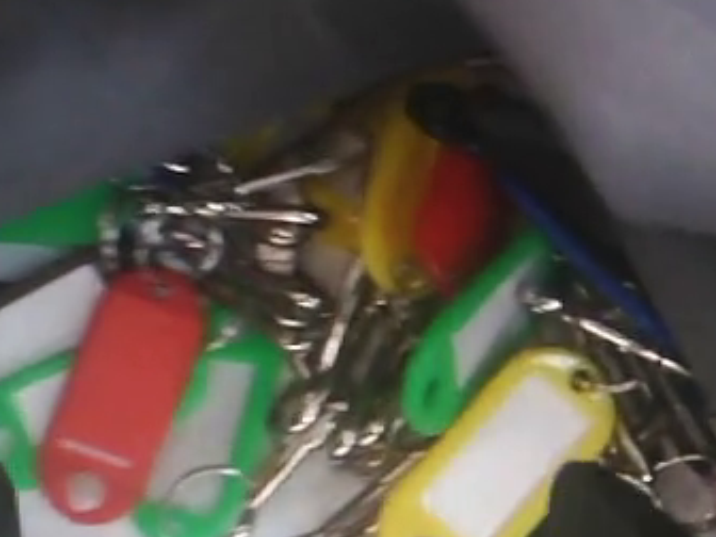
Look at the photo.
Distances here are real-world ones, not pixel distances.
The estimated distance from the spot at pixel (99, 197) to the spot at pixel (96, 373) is 3 cm.
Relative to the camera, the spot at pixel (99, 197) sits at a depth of 20 cm.
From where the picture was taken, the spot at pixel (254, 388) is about 19 cm away.
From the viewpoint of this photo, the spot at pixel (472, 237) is 19 cm away.
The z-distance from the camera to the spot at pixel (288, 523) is 19 cm.
